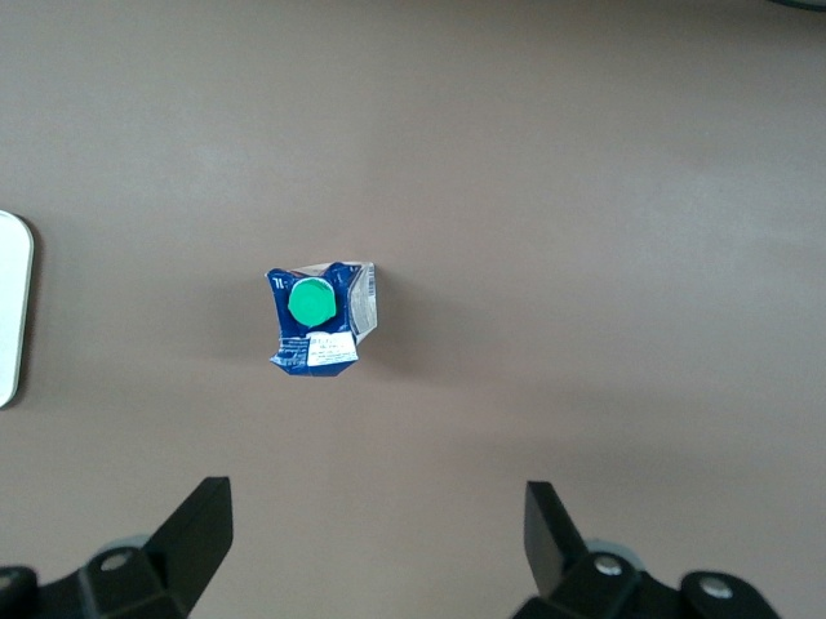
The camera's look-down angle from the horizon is 84 deg.
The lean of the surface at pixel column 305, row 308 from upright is 84 deg.
